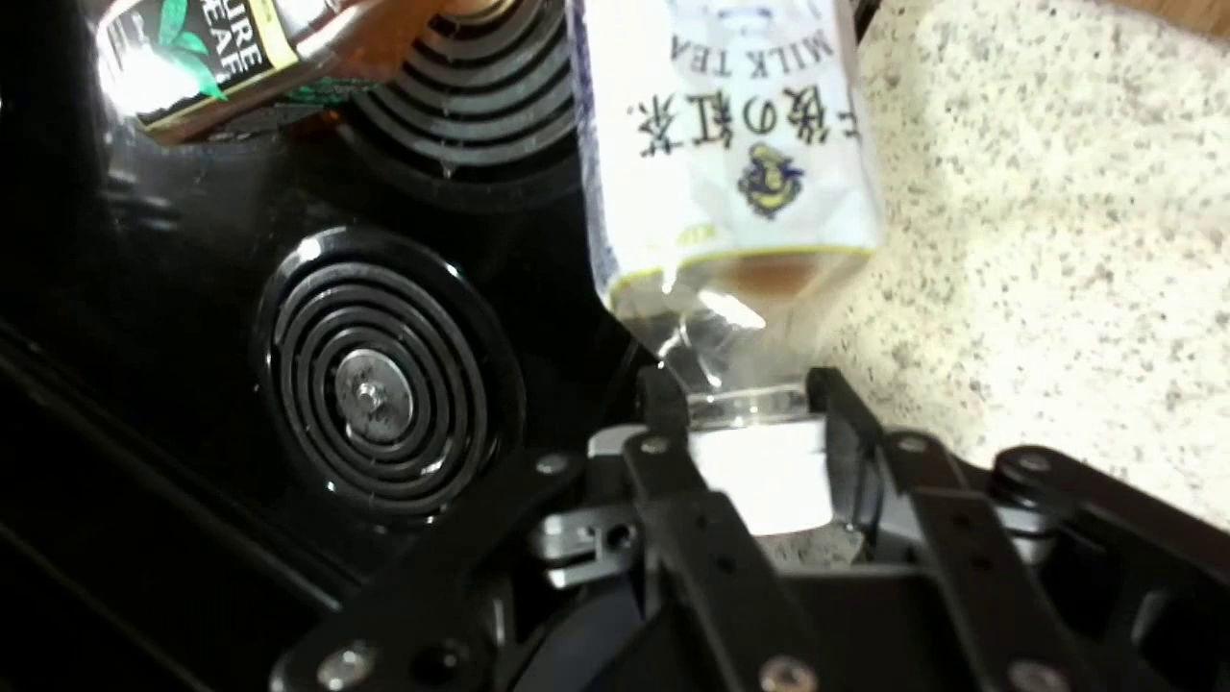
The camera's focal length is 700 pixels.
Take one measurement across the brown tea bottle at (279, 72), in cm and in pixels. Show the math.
True size ≈ 13.4 cm
Endpoints: (100, 72), (394, 72)
Size in the image = 394 - 100 = 294 px
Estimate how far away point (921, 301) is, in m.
0.336
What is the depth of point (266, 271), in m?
0.414
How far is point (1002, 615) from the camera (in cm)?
7.8
